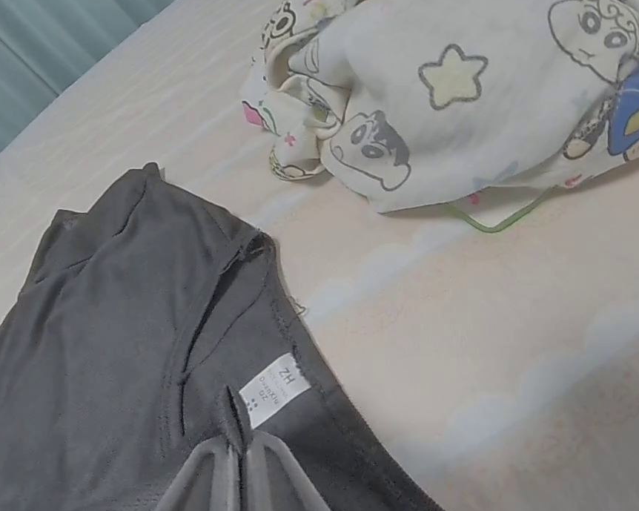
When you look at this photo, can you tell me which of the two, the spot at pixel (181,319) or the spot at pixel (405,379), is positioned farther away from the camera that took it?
the spot at pixel (181,319)

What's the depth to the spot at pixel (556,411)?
118 millimeters

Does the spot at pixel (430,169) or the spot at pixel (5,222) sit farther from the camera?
the spot at pixel (5,222)

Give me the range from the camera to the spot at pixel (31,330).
246 millimeters

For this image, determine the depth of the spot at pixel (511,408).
125 millimeters

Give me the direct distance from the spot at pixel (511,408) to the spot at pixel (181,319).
160 millimeters

